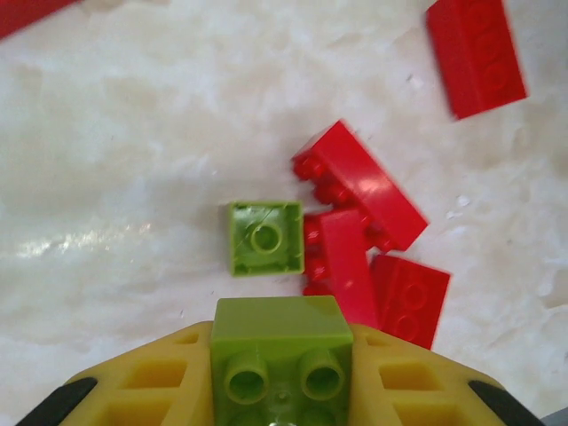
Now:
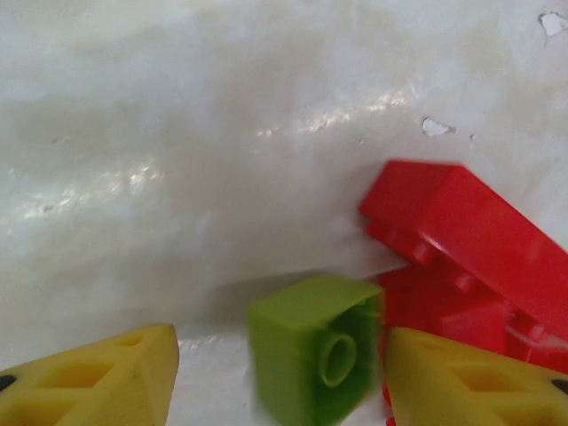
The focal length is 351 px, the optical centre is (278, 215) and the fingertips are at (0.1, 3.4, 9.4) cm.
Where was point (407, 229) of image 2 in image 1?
[312, 155]
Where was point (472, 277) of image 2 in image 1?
[345, 189]
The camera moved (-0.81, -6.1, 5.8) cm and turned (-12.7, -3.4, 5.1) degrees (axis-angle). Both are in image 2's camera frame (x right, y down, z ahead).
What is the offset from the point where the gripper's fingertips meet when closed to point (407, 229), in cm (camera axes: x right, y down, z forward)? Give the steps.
In image 1: (312, 155)
Lens distortion: small
Corrected for the turn = (312, 155) rotated by (12.7, 3.4, -5.1) degrees = (327, 66)
Parallax in y = 66 − 229 = -163 px
Pixels from centre = 66 − 215 = -149 px
Depth = (focal length × move down − pixels from centre × move ahead) / parallax = (351 × (-6.1) − (-149) × 5.8) / (-163) = (-2141.1 − (-864.2)) / (-163) = -1276.9 / (-163) = 7.8 cm
Right of the camera = (x − centre x) × depth / focal length = (407 − 278) × 7.8 / 351 = 2.9 cm
Down from the camera = (y − centre y) × depth / focal length = (229 − 215) × 7.8 / 351 = 0.3 cm
Offset = (right, down, depth) − fingertips = (2.9, 0.3, 7.8) − (0.1, 3.4, 9.4) = (2.8, -3.1, -1.6) cm
Between the fingers? no
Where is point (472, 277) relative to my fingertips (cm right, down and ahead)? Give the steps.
In image 1: (345, 189)
Lens distortion: small
Corrected for the turn = (345, 189) rotated by (12.7, 3.4, -5.1) degrees = (364, 100)
Parallax in y = 100 − 277 = -177 px
Pixels from centre = 100 − 215 = -115 px
Depth = (focal length × move down − pixels from centre × move ahead) / parallax = (351 × (-6.1) − (-115) × 5.8) / (-177) = (-2141.1 − (-667)) / (-177) = -1474.1 / (-177) = 8.3 cm
Right of the camera = (x − centre x) × depth / focal length = (472 − 278) × 8.3 / 351 = 4.6 cm
Down from the camera = (y − centre y) × depth / focal length = (277 − 215) × 8.3 / 351 = 1.5 cm
Offset = (right, down, depth) − fingertips = (4.6, 1.5, 8.3) − (0.1, 3.4, 9.4) = (4.5, -1.9, -1.1) cm
Between the fingers? no
